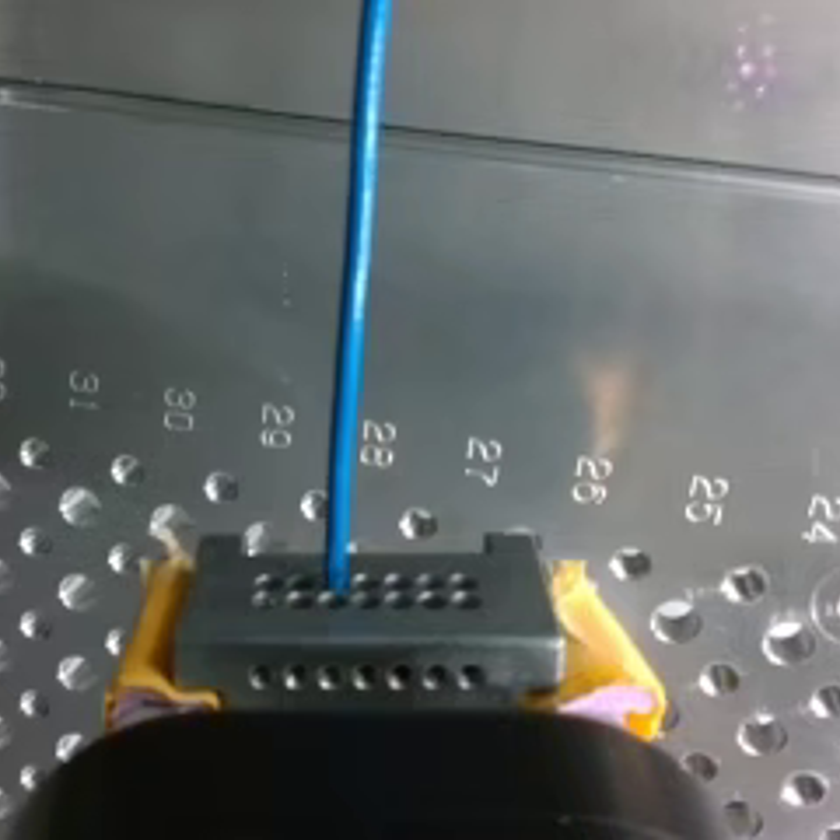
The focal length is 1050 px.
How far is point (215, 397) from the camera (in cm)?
20.3
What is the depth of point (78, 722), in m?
0.236
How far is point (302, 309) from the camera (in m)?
0.193
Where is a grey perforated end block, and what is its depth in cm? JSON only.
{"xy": [439, 635], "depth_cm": 10.8}
